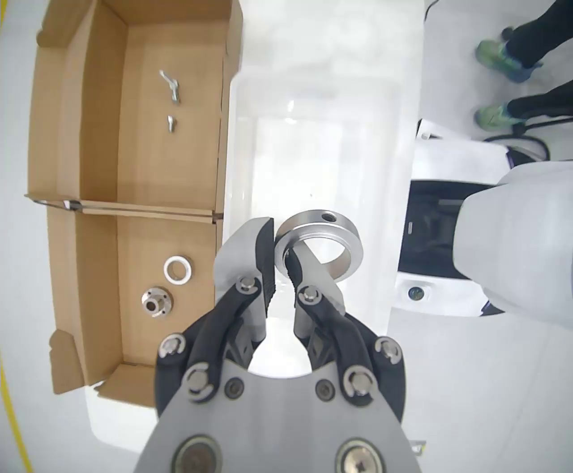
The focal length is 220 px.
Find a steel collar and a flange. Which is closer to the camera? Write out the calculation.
Steel collar: pixel (308, 225), depth ≈ 11.7 cm
Flange: pixel (156, 303), depth ≈ 36.3 cm
Compare the depths: 11.7 < 36.3
Closer: steel collar
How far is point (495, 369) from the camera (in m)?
1.147
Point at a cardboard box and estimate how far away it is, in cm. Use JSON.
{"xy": [143, 156], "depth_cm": 35.5}
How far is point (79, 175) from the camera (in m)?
0.302
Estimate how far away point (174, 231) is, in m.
0.366
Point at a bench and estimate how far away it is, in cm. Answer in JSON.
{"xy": [327, 40], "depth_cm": 31.5}
